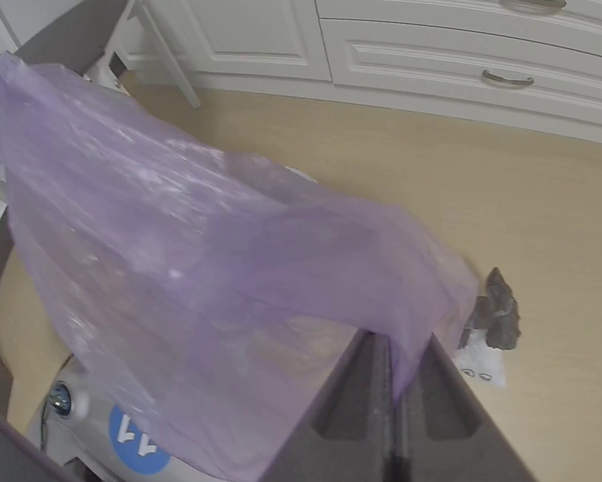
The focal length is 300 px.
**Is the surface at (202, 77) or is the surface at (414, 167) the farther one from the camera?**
the surface at (202, 77)

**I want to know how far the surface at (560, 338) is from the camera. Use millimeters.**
Its depth is about 427 millimeters.

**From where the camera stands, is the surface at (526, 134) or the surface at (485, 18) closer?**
The surface at (485, 18), it seems.

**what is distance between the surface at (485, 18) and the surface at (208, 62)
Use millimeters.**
It comes to 724 millimeters.

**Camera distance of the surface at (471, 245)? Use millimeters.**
Close to 533 millimeters.

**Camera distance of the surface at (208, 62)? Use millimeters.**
Somewhere near 768 millimeters.

